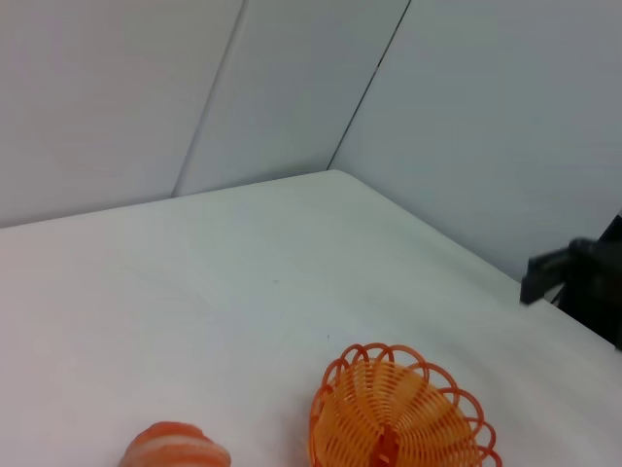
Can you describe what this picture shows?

A white table against pale panels holds an orange woven basket with a looped rim and a rounded orange-and-pink object, both cut off by the bottom edge, with a dark blurry shape at the right.

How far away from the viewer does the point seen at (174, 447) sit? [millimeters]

Depth: 290 mm.

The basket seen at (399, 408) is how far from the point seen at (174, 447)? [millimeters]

Around 197 mm, point to point.

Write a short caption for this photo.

An orange woven basket on a white table.

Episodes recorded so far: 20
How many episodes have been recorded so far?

20 episodes

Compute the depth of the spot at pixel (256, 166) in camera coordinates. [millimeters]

The camera is 742 mm from the spot at pixel (256, 166).

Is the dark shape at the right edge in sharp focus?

No, the dark shape at the right edge looks blurry.

